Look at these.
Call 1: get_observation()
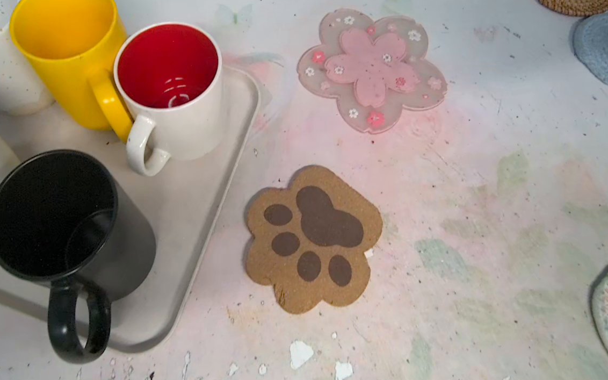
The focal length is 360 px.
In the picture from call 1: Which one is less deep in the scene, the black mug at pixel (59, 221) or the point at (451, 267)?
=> The black mug at pixel (59, 221).
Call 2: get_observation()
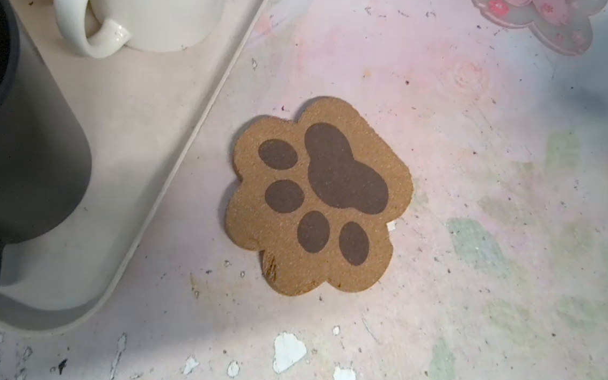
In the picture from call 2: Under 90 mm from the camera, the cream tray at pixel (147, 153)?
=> Nope.
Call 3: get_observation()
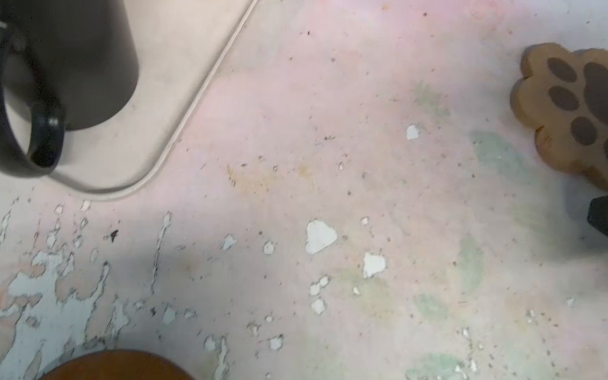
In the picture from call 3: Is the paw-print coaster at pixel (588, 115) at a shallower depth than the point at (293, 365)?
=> Nope.
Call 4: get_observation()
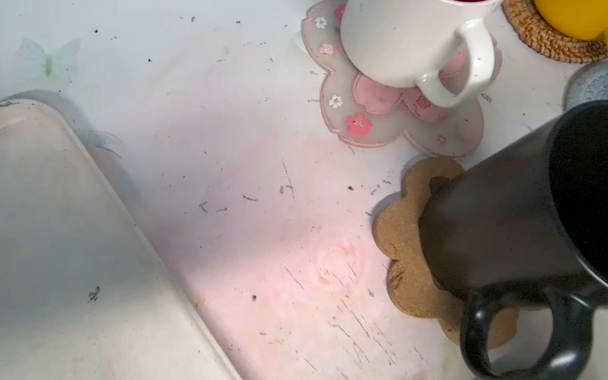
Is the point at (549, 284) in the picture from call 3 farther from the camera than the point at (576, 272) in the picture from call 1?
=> Nope.
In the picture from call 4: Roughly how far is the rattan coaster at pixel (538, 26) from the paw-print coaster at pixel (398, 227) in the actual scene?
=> 206 mm.
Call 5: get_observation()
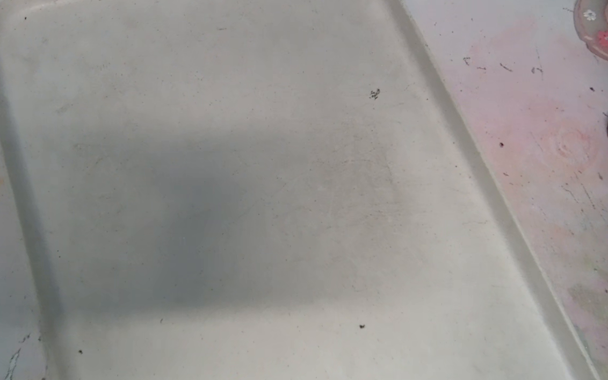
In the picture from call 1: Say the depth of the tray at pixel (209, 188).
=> 327 mm.
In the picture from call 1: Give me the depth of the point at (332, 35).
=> 413 mm.
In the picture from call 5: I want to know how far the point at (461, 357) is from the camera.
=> 223 mm.
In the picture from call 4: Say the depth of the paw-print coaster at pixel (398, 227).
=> 246 mm.
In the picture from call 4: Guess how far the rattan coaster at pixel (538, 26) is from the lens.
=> 316 mm.
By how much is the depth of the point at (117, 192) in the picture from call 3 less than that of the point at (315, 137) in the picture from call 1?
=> 183 mm.
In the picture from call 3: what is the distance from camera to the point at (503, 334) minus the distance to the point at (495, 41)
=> -81 mm.
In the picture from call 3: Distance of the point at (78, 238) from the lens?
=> 182 mm.
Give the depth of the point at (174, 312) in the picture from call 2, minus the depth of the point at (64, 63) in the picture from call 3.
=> 38 mm.
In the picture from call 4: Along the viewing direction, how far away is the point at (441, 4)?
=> 198 mm.
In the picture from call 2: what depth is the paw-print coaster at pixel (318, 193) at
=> 233 mm.
